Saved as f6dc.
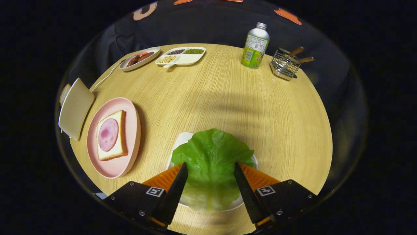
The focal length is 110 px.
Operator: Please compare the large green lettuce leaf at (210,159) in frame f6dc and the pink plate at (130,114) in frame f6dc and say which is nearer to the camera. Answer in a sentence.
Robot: The nearer to the camera, of the large green lettuce leaf at (210,159) in frame f6dc and the pink plate at (130,114) in frame f6dc, is the large green lettuce leaf.
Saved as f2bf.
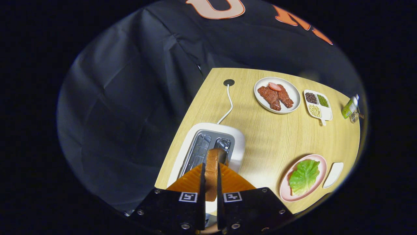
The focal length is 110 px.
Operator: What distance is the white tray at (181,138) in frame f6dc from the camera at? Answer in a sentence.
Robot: Relative to the camera, the white tray at (181,138) in frame f6dc sits at a depth of 0.181 metres.
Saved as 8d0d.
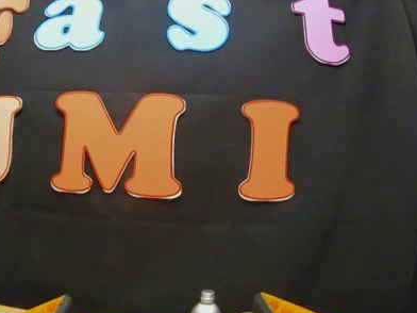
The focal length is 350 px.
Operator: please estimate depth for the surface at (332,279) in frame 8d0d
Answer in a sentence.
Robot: From the lens, the surface at (332,279) in frame 8d0d is about 0.924 metres away.
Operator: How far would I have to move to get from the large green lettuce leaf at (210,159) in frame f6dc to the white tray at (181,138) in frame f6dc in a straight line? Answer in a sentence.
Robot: The distance from the large green lettuce leaf at (210,159) in frame f6dc to the white tray at (181,138) in frame f6dc is 0.074 metres.
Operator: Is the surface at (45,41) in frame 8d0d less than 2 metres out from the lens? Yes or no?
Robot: Yes
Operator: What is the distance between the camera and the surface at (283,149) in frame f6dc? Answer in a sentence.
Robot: The estimated depth of the surface at (283,149) in frame f6dc from the camera is 0.171 metres.
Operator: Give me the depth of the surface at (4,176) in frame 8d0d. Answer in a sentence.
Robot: The depth at the surface at (4,176) in frame 8d0d is 0.916 metres.
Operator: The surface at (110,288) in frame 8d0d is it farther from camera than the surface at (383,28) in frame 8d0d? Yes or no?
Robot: No
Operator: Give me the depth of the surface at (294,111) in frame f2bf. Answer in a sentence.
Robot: The z-distance from the camera to the surface at (294,111) in frame f2bf is 0.326 metres.
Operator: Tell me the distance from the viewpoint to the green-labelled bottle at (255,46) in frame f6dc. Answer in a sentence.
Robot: The image puts the green-labelled bottle at (255,46) in frame f6dc at a depth of 0.192 metres.
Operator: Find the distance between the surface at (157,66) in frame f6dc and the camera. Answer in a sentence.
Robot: From where the picture was taken, the surface at (157,66) in frame f6dc is about 0.298 metres away.
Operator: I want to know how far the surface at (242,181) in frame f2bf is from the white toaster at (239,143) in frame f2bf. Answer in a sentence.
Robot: The surface at (242,181) in frame f2bf and the white toaster at (239,143) in frame f2bf sit about 0.092 metres from each other.
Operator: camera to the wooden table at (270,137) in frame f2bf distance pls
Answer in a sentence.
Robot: The distance from the camera to the wooden table at (270,137) in frame f2bf is 0.320 metres.
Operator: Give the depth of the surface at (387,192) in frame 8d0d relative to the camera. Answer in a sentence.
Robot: Judging by eye, the surface at (387,192) in frame 8d0d is 0.963 metres from the camera.
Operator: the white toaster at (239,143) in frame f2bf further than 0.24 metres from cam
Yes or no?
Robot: No
